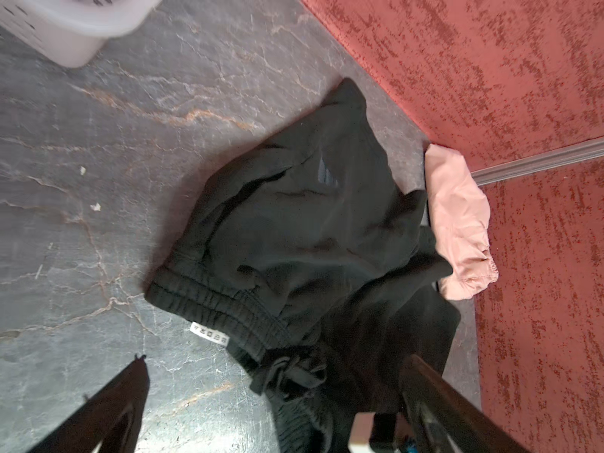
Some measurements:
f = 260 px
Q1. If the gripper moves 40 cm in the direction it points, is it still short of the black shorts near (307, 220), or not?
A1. No

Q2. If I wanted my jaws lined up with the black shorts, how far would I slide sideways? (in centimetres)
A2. 4.3 cm to the right

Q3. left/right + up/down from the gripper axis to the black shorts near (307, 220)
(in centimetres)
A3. 4.3 cm to the right and 4.7 cm down

